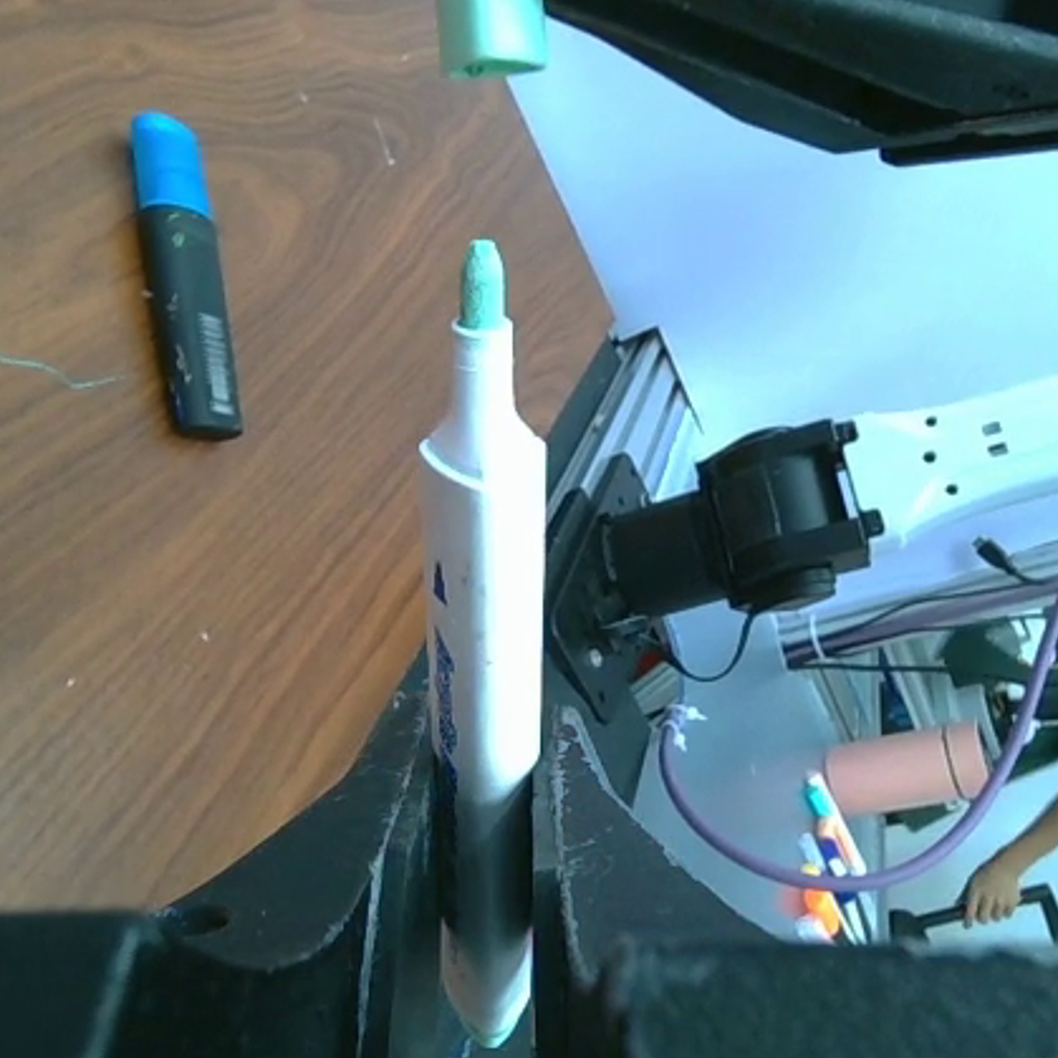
<question>If arms enter from the left and right edges of the photo and the nearer arm always does the grasp, should the left arm take the black marker located at (172,200)?
(A) yes (B) no</question>
<answer>A</answer>
<question>If something struck the black marker located at (172,200) on its right as seen in the photo, would the black marker located at (172,200) move toward the edge or the middle of the frame?
(A) the edge (B) the middle</question>
<answer>A</answer>
